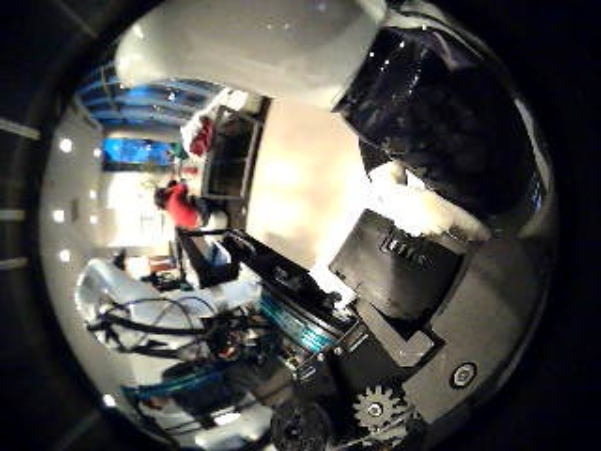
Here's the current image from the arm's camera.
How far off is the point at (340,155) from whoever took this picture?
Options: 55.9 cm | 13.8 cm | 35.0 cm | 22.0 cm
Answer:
35.0 cm
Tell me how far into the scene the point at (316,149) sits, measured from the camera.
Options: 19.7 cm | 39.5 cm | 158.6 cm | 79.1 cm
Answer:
39.5 cm
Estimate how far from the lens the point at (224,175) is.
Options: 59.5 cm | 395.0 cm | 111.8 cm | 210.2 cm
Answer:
210.2 cm
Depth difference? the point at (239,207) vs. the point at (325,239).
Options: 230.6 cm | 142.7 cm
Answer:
142.7 cm
